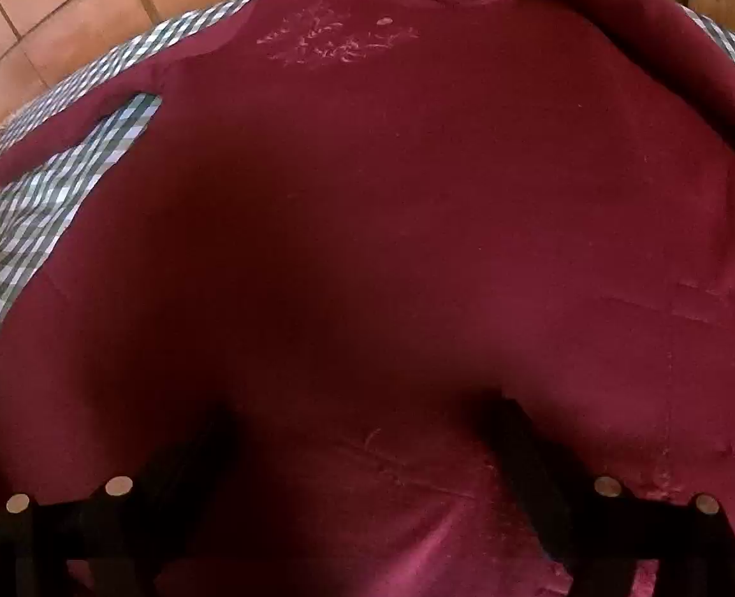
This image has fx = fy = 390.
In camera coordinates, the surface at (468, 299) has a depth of 13.0cm.
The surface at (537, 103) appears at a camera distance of 17.0cm.
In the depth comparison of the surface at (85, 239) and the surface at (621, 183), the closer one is the surface at (621, 183).
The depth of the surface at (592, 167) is 14.7cm.
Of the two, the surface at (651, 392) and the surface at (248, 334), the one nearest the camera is the surface at (651, 392).
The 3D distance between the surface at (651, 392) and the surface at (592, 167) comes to 9.9cm.
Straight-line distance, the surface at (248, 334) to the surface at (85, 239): 13.7cm.
